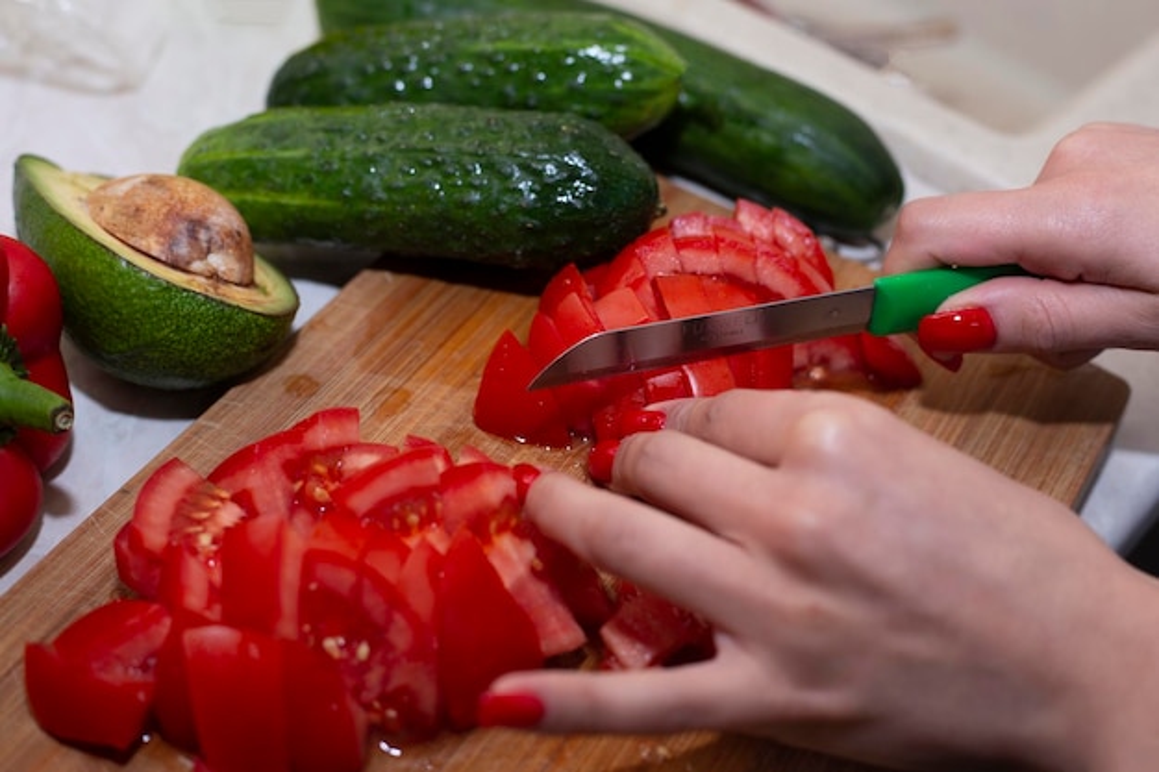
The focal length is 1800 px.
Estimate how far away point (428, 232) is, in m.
0.55
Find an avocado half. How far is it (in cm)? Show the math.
Pixel: (143, 293)
Opposite edges: (13, 200), (261, 363)
Size in the image = √((261 − 13)² + (363 − 200)²) = 297 px
Real size ≈ 8.4 cm
Depth = focal length × real size ÷ size in the image = 1800 × 8.4 ÷ 297 = 50.9 cm
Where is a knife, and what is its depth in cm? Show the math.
Pixel: (765, 324)
Opposite edges: (532, 380), (1024, 273)
Size in the image = √((1024 − 532)² + (380 − 273)²) = 504 px
Real size ≈ 14.2 cm
Depth = focal length × real size ÷ size in the image = 1800 × 14.2 ÷ 504 = 50.7 cm
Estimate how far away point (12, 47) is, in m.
0.64
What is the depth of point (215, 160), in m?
0.56
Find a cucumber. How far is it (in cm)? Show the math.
Pixel: (430, 182)
Opposite edges: (182, 163), (656, 197)
Size in the image = √((656 − 182)² + (197 − 163)²) = 475 px
Real size ≈ 14.5 cm
Depth = focal length × real size ÷ size in the image = 1800 × 14.5 ÷ 475 = 54.9 cm
